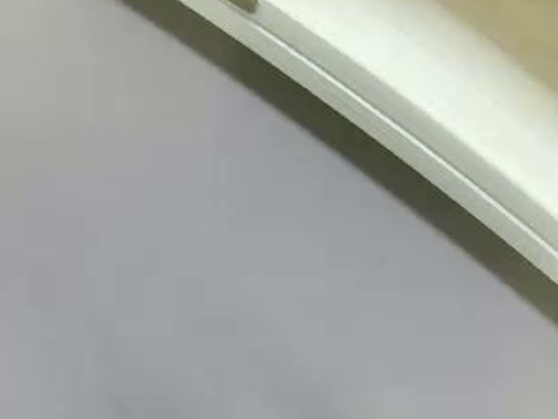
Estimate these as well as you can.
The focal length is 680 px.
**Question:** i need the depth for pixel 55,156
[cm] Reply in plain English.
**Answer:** The estimated depth of pixel 55,156 from the camera is 26.2cm.

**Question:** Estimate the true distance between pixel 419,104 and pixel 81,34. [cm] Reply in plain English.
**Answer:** The segment joining pixel 419,104 and pixel 81,34 has a length of 14.9cm.

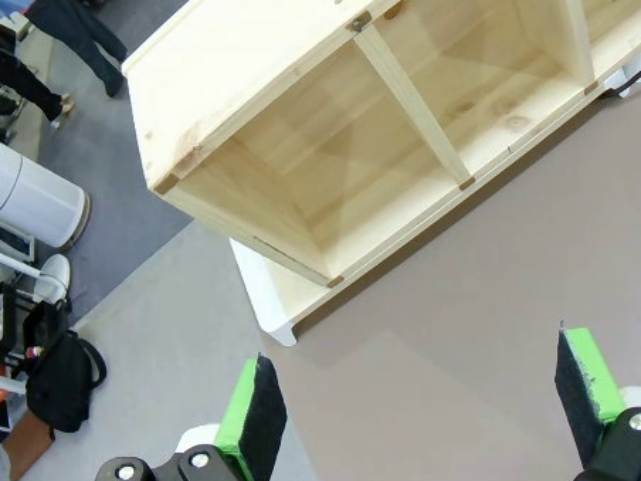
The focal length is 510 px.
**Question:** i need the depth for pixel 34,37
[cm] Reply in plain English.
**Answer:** The estimated depth of pixel 34,37 from the camera is 442.6cm.

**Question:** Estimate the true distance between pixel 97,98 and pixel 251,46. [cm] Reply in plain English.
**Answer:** The segment joining pixel 97,98 and pixel 251,46 has a length of 310.0cm.

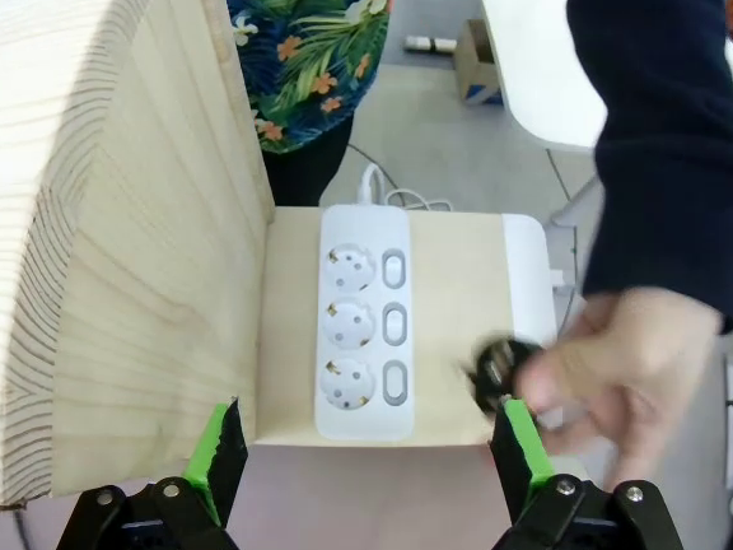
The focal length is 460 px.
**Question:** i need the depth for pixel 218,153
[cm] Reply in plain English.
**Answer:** The estimated depth of pixel 218,153 from the camera is 22.1cm.

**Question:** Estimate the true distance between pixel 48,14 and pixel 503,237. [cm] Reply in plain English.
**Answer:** The segment joining pixel 48,14 and pixel 503,237 has a length of 38.2cm.

